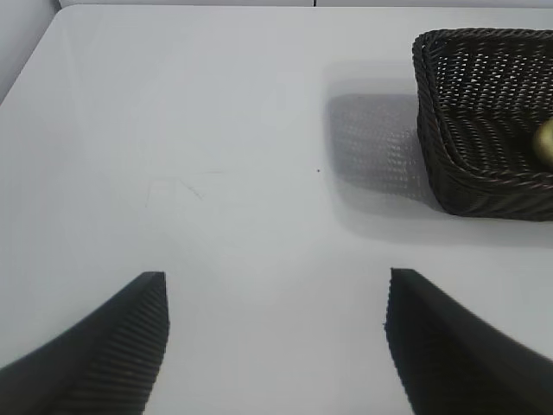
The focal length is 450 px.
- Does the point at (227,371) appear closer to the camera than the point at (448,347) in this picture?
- no
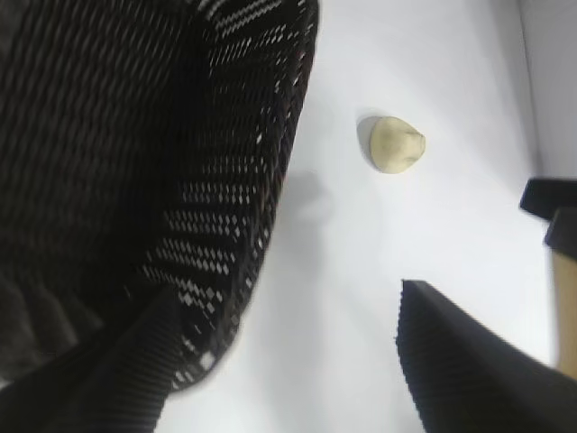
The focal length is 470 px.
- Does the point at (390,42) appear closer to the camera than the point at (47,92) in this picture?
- no
